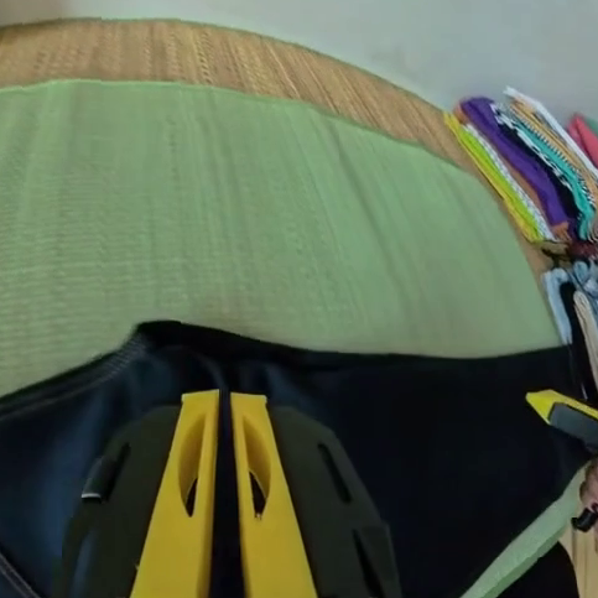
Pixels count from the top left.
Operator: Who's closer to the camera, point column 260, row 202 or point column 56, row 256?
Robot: Point column 56, row 256
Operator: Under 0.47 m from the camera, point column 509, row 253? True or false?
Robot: False
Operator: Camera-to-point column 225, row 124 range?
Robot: Roughly 0.486 m
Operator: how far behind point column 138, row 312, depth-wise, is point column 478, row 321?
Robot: Roughly 0.237 m
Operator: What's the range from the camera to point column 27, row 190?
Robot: Roughly 0.308 m
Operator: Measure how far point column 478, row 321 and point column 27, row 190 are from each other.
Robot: Roughly 0.633 m
